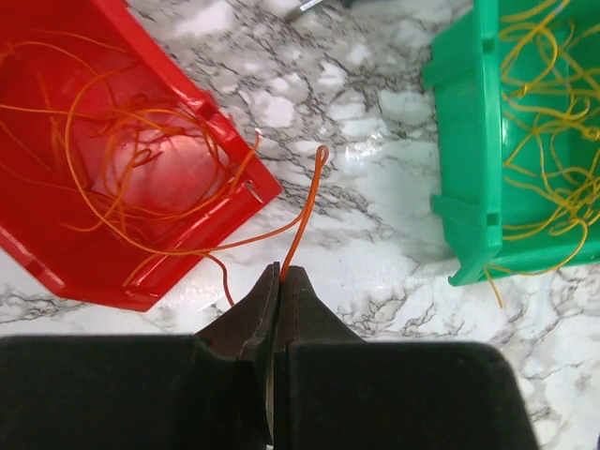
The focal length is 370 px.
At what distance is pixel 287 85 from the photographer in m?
0.250

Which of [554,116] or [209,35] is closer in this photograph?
[209,35]

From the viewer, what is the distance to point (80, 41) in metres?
0.229

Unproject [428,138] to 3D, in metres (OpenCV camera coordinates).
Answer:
(0.092, -0.067, 0.267)

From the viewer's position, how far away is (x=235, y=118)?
0.249m

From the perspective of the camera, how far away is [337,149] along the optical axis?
0.856 ft

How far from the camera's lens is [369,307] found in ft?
0.932

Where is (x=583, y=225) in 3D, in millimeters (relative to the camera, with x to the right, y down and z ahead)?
(189, -3, 244)

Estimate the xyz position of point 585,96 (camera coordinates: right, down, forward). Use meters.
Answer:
(0.193, -0.091, 0.247)

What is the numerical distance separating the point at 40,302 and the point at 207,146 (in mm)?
160

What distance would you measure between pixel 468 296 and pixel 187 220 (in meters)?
0.222

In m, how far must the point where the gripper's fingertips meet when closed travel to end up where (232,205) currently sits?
0.086

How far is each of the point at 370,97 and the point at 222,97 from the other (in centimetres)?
10.2

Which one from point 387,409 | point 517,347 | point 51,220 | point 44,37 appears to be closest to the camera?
point 387,409

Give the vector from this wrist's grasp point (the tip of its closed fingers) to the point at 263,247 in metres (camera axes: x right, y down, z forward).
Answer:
(-0.022, -0.005, 0.117)

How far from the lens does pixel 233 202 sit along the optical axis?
0.717 ft

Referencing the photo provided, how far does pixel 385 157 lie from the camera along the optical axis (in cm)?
26.6

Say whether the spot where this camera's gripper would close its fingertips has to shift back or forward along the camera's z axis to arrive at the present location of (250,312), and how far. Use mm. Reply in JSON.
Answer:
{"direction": "back", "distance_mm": 56}

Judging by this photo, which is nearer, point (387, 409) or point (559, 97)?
point (387, 409)

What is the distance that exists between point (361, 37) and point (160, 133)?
0.495 feet

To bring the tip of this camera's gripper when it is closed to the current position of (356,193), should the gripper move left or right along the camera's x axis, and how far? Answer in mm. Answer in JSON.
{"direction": "right", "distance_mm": 46}

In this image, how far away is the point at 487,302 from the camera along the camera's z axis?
11.63 inches

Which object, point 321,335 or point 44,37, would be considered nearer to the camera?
point 321,335

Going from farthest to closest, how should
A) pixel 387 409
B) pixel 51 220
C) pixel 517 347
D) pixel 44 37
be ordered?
pixel 517 347
pixel 44 37
pixel 51 220
pixel 387 409

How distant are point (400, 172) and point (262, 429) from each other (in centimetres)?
22.9

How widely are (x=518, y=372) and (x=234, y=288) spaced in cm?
25.1

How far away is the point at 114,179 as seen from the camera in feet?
0.803
